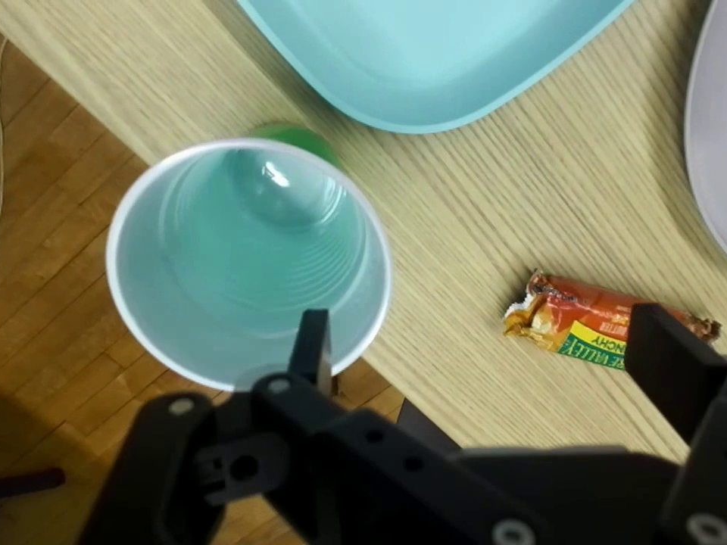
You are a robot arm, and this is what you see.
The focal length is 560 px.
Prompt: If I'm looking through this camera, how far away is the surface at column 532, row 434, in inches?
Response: 14 in

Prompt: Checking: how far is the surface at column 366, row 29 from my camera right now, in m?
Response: 0.26 m

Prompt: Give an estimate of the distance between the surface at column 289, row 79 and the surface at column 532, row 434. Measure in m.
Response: 0.27 m

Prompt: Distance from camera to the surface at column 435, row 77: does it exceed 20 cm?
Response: yep

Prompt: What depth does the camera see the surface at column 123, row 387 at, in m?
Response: 1.24 m

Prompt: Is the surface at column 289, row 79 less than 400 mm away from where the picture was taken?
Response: yep

